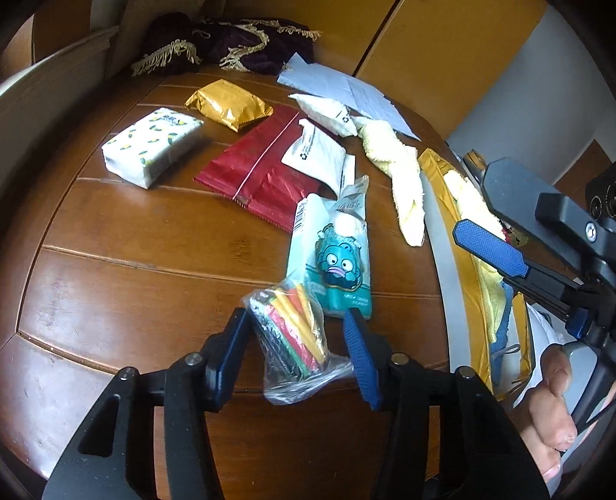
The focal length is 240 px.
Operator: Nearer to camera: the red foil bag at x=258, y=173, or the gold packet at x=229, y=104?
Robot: The red foil bag.
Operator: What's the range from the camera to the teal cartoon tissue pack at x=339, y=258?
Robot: 14.5 centimeters.
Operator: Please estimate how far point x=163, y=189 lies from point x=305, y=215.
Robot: 10.5 centimeters.
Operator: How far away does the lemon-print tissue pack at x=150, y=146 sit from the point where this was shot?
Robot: 13.2 centimeters.
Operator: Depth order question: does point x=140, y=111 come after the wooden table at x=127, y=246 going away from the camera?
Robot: Yep.
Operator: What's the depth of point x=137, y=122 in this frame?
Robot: 14.1 centimeters.
